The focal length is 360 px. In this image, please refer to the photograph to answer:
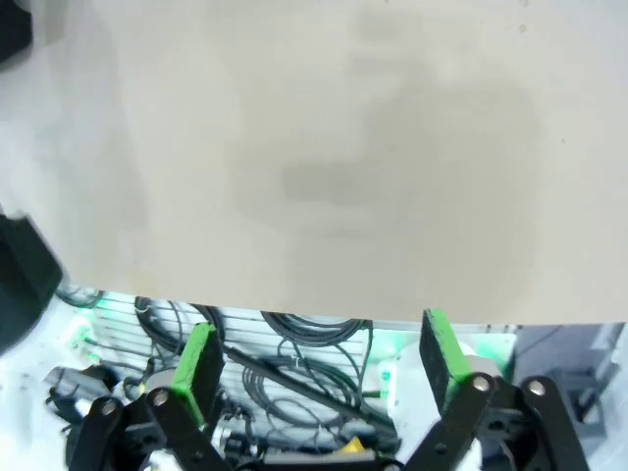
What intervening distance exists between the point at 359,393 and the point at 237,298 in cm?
35.7

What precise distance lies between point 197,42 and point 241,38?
3.8cm

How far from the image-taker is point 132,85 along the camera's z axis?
263 millimetres

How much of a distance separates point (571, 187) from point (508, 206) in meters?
0.058

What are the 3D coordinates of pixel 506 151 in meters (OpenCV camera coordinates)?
(0.142, -0.069, 0.231)

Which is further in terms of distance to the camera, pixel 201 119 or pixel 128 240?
pixel 128 240

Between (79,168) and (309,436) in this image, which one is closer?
(79,168)

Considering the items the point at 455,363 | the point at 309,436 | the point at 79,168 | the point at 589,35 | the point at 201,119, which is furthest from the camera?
the point at 309,436

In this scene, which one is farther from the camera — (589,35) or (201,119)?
(201,119)

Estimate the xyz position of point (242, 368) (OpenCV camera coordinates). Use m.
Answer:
(-0.142, 0.243, 0.664)

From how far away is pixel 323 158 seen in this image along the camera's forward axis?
266 millimetres

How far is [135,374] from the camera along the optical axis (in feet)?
2.502

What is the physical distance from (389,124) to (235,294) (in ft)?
0.736

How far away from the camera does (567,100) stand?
0.651ft

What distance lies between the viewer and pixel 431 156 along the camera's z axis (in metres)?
0.247

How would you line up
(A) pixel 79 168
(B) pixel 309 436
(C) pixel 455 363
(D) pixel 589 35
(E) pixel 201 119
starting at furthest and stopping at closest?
(B) pixel 309 436, (A) pixel 79 168, (E) pixel 201 119, (D) pixel 589 35, (C) pixel 455 363

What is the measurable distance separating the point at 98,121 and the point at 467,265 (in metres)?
0.368

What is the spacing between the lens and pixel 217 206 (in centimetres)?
30.9

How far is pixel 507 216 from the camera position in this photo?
0.256 meters

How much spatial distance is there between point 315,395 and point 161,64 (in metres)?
0.566

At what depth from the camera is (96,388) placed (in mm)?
792

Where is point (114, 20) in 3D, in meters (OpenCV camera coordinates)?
(-0.177, -0.198, 0.232)

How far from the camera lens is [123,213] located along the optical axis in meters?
0.337
